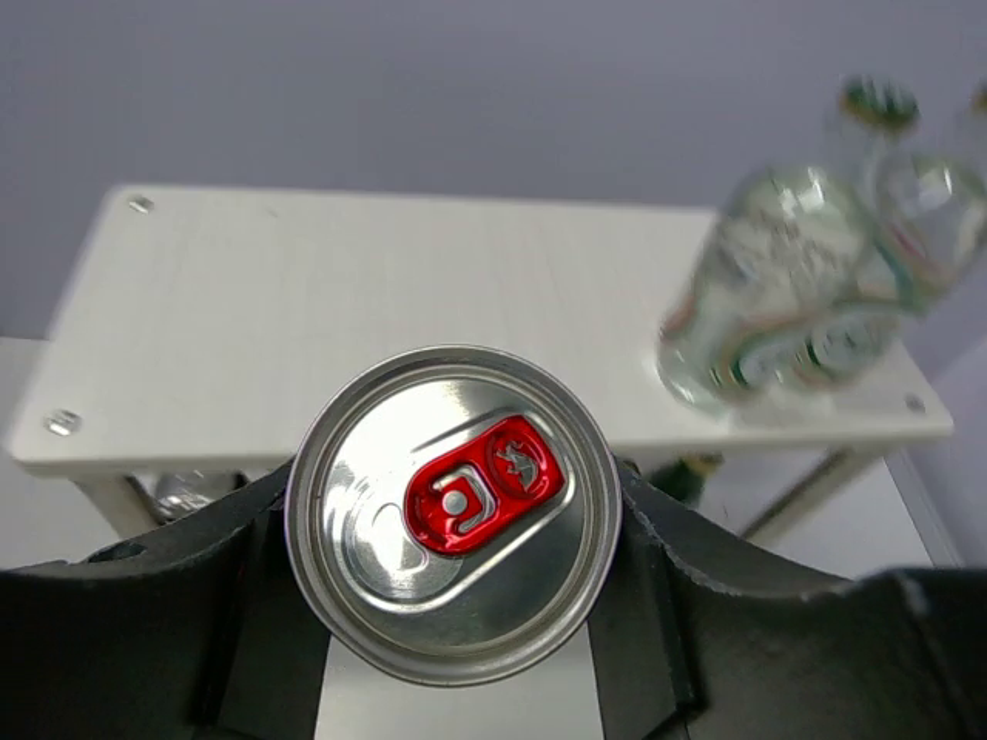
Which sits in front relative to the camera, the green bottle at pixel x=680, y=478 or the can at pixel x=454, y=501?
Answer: The can is nearer the lens.
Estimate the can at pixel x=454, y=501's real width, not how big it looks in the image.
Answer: I'd say 5.0 centimetres.
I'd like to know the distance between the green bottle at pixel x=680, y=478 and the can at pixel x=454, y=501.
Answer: I'd say 39.8 centimetres.
